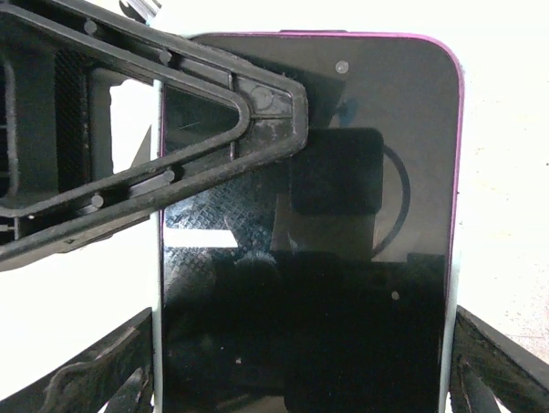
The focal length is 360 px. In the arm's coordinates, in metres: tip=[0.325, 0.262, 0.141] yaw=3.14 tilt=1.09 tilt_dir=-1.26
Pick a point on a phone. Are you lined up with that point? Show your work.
Phone: at (365, 278)
Spot straight below the gripper: (303, 325)
Error right in the image ≈ 0.020 m
Error up in the image ≈ 0.009 m
Image right, in the arm's axes = (cos(yaw), sin(yaw)) = (cos(3.14), sin(3.14)) = (-1.000, 0.002)
Image up, in the arm's axes = (-sin(yaw), cos(yaw)) = (-0.002, -1.000)
Move = error right × image right + error up × image up = 0.020 × (-1.000, 0.002) + 0.009 × (-0.002, -1.000) = (-0.020, -0.009) m
Target = tip + move = (0.325, 0.262) + (-0.020, -0.009) = (0.305, 0.253) m
Length of the move = √((-0.020)² + (-0.009)²) = 0.022 m
Lined up (within 0.02 m)? 0.022 ≥ 0.02, so no
